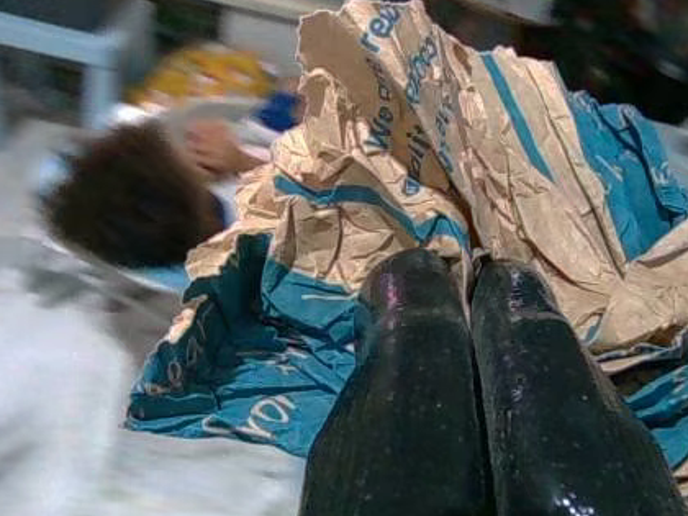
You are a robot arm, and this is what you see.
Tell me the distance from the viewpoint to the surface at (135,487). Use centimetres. 89.4 centimetres
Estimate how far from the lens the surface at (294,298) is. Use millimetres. 115 millimetres
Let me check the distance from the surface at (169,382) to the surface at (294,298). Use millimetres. 24 millimetres
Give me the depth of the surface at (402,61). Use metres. 0.117 metres
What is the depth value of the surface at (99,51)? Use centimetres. 120.3 centimetres
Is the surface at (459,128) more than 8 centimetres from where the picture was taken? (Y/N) Y
